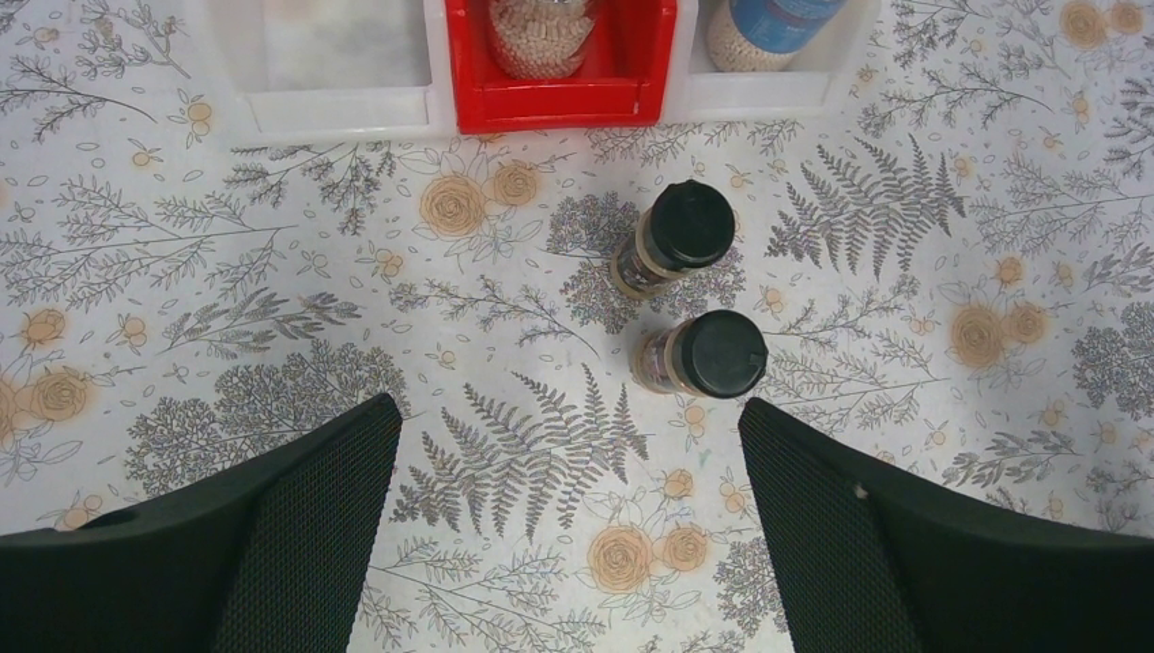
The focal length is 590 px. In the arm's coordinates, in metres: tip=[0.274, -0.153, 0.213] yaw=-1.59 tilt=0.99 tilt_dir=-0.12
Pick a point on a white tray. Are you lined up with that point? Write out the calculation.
White tray: pixel (330, 67)
Going straight down, the gripper lands at: (523, 402)
Offset right in the picture ≈ -0.122 m
Offset up in the picture ≈ 0.203 m
Picture right, in the arm's axes = (cos(yaw), sin(yaw)) = (cos(-1.59), sin(-1.59)) = (-0.019, -1.000)
Picture up, in the arm's axes = (-sin(yaw), cos(yaw)) = (1.000, -0.019)
Move = offset right × picture right + offset up × picture up = -0.122 × (-0.019, -1.000) + 0.203 × (1.000, -0.019) = (0.205, 0.118) m
Goal = tip + move = (0.274, -0.153) + (0.205, 0.118) = (0.479, -0.035) m
Distance to move = √(0.205² + 0.118²) = 0.237 m
Lined up (within 0.02 m)? 0.237 ≥ 0.02, so no
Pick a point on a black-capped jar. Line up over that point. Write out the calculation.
Black-capped jar: pixel (679, 241)
Going straight down, the gripper lands at: (523, 402)
Offset right in the picture ≈ 0.064 m
Offset up in the picture ≈ 0.073 m
Picture right, in the arm's axes = (cos(yaw), sin(yaw)) = (cos(-1.59), sin(-1.59)) = (-0.019, -1.000)
Picture up, in the arm's axes = (-sin(yaw), cos(yaw)) = (1.000, -0.019)
Move = offset right × picture right + offset up × picture up = 0.064 × (-0.019, -1.000) + 0.073 × (1.000, -0.019) = (0.072, -0.065) m
Goal = tip + move = (0.274, -0.153) + (0.072, -0.065) = (0.346, -0.218) m
Distance to move = √(0.072² + (-0.065)²) = 0.097 m
Lined up to begin with (within 0.02 m)? 0.097 ≥ 0.02, so no
